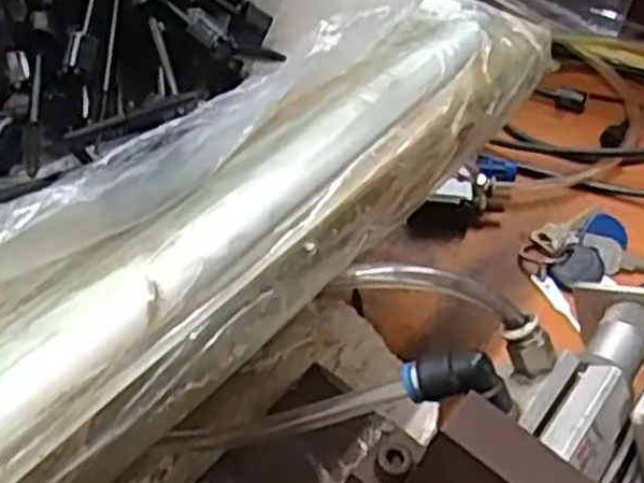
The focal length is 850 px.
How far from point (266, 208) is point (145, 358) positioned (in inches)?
2.58

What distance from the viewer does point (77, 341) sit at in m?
0.22

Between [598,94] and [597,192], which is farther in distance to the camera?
[598,94]

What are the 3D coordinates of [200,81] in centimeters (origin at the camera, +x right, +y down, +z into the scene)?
(-4.8, -6.3, 33.8)

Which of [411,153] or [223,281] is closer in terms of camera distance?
[223,281]

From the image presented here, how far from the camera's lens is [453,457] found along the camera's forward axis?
9.87 inches

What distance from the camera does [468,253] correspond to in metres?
0.49

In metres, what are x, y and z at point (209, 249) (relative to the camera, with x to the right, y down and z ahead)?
(-0.033, 0.002, 0.254)

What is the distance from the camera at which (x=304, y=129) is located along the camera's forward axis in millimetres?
302

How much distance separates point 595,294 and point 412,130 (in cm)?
11.5

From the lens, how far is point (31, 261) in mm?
267

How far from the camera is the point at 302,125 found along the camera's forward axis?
30.4cm

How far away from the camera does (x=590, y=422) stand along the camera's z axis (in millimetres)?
269

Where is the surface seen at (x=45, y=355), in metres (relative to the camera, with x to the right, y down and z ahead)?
(-0.069, 0.028, 0.217)

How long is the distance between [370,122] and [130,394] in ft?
0.45

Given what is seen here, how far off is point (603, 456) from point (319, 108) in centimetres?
15.9

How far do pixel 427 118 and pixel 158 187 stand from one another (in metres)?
0.11

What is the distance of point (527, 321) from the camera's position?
0.29 m

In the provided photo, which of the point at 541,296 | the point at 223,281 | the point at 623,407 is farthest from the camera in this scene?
the point at 541,296

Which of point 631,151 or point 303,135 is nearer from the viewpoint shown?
point 303,135

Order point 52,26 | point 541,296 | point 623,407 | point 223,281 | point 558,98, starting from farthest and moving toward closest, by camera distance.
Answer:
1. point 558,98
2. point 541,296
3. point 52,26
4. point 623,407
5. point 223,281

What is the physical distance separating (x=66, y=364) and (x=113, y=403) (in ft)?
0.05

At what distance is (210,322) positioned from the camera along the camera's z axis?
244 mm
